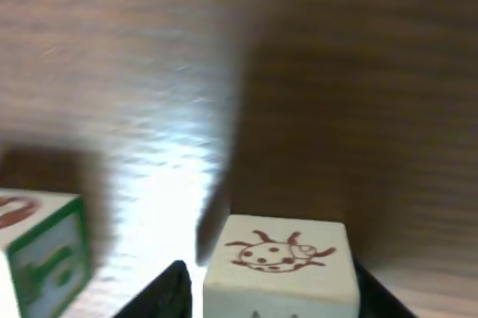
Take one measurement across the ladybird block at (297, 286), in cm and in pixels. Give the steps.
Physical size ≈ 3.1 cm
Endpoints: (204, 286), (357, 286)
Size in pixels = 357 - 204 = 153 px
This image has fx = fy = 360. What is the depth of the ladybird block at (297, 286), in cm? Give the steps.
Depth = focal length × physical size / size in pixels = 360 × 3.1 / 153 = 7.3 cm
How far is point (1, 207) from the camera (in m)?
0.09
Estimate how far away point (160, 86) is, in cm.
9.0
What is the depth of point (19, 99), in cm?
9.5
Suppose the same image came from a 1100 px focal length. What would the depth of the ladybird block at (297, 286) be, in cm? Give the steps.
Depth = focal length × physical size / size in pixels = 1100 × 3.1 / 153 = 22.3 cm
